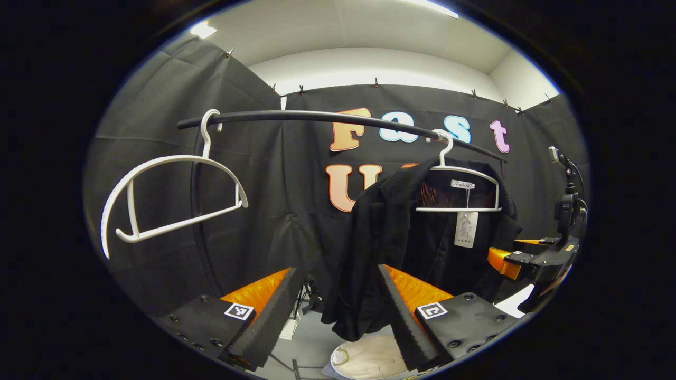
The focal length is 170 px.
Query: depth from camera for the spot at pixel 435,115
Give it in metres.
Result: 0.909 m
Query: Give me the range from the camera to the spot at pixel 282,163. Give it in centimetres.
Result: 104.1 cm
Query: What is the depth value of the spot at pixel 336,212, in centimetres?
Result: 102.9 cm
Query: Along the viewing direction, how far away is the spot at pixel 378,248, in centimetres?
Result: 35.2 cm
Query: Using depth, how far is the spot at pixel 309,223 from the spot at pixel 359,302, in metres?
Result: 0.722 m
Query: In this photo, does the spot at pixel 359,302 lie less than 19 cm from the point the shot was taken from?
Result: no
